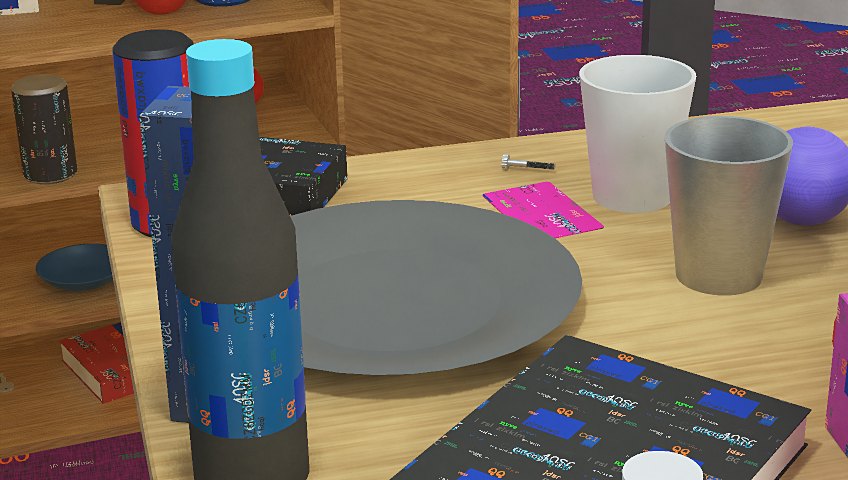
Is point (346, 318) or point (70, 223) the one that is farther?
point (70, 223)

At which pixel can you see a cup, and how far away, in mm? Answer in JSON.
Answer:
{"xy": [632, 127], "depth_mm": 1073}

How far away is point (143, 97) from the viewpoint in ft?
3.41

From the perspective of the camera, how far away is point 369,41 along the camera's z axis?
1.95 metres

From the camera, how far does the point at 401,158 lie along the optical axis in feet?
3.96

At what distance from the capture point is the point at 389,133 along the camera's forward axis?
1.98 metres

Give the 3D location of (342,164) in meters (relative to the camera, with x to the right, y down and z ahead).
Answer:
(-0.059, -0.055, 1.155)

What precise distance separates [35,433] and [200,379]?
4.544 ft

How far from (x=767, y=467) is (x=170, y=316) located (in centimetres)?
31.9

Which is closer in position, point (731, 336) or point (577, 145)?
point (731, 336)

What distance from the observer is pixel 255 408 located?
30.75 inches

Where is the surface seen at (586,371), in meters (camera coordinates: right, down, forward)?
(0.089, 0.072, 0.874)

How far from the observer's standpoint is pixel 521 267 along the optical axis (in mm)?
1016

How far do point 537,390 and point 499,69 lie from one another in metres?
1.00

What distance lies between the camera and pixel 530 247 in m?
1.03

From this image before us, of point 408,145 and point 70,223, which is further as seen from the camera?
point 70,223

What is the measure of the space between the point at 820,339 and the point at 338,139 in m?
1.17

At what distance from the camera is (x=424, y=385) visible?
35.71 inches
